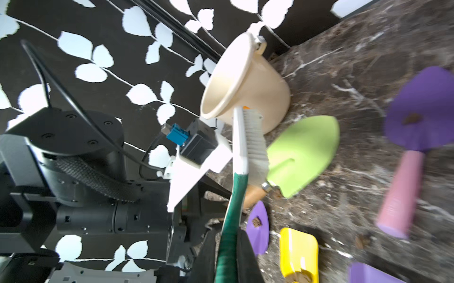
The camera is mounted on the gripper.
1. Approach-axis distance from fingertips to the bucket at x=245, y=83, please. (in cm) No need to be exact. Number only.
28
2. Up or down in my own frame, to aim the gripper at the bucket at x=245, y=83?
up
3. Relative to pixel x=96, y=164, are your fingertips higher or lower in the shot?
lower
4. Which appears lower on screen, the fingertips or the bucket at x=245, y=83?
the fingertips
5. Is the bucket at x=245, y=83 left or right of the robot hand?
right
